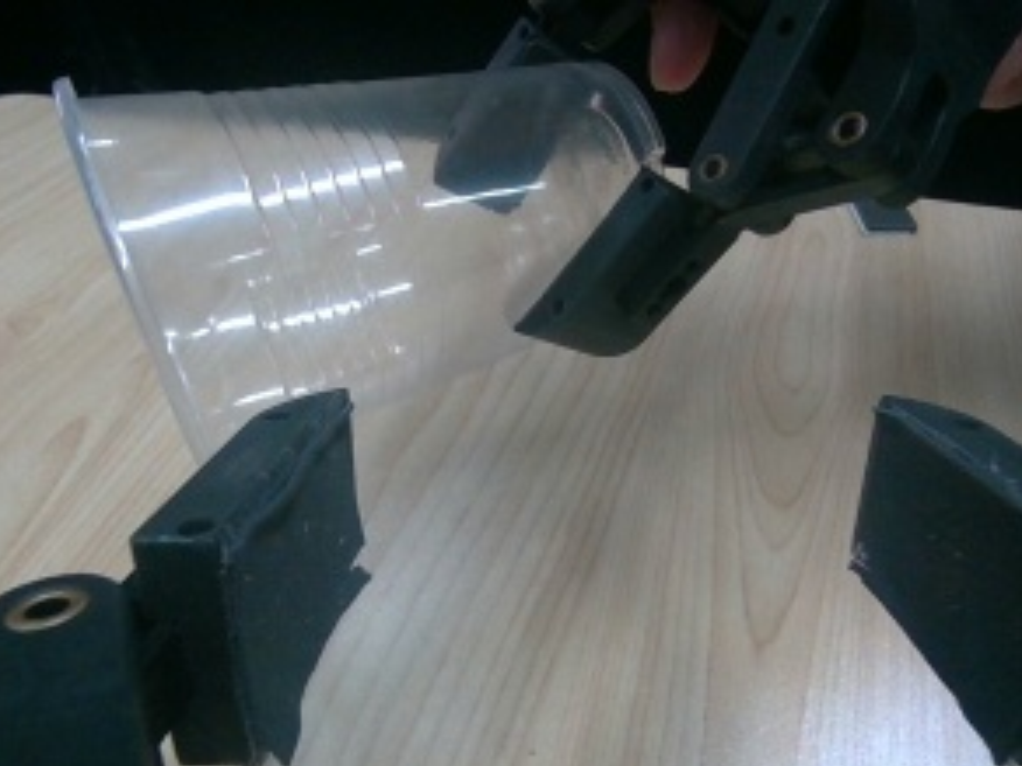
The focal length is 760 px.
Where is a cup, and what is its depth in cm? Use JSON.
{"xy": [344, 222], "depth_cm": 12.1}
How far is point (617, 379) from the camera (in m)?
0.259
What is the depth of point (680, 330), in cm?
27.7
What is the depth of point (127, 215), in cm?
10.5
